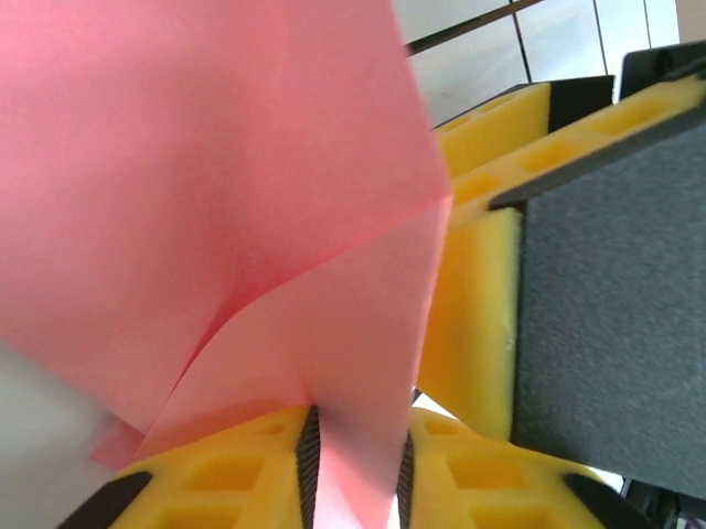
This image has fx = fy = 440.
how far between the spot at (506, 53) and the spot at (43, 42)
Use m. Digits only.
=> 0.169
Give me the range from the camera to the spot at (344, 500). Use m. Digits only.
=> 0.111
is the spot at (506, 53) more distant from the lens than the spot at (233, 309)
Yes or no?
=> yes
Give an estimate of the distance between the spot at (233, 309) and the spot at (274, 498). Use m. Digits only.
=> 0.050
Estimate how far from the lens the spot at (43, 42) is. Use m. Digits only.
=> 0.077
